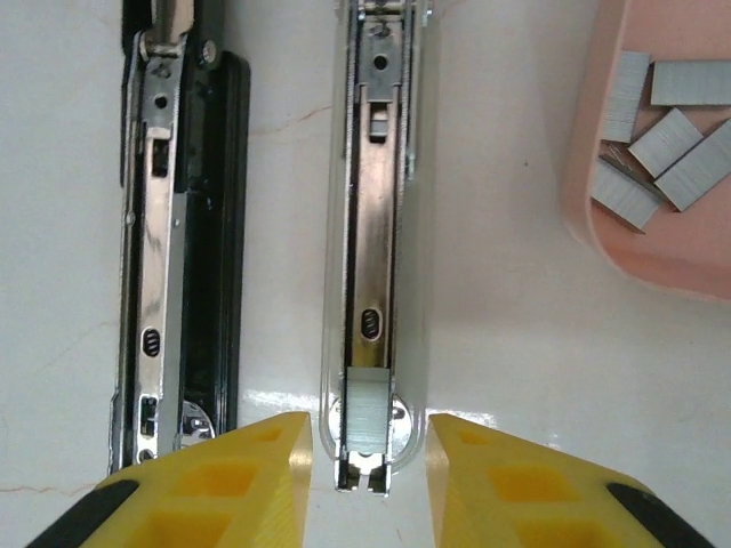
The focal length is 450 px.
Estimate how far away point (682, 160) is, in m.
0.130
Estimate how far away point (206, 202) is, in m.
0.144
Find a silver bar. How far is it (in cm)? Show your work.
Pixel: (704, 166)
Edges: (692, 151), (717, 182)
Size in the image = √((717 − 692)² + (182 − 151)²) = 40 px
Real size ≈ 1.2 cm
Distance from the camera = focal length × real size / size in the image = 450 × 1.2 / 40 = 13.5 cm
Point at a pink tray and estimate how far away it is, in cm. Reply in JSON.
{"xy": [681, 256], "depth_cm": 13.8}
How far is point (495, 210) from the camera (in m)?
0.146
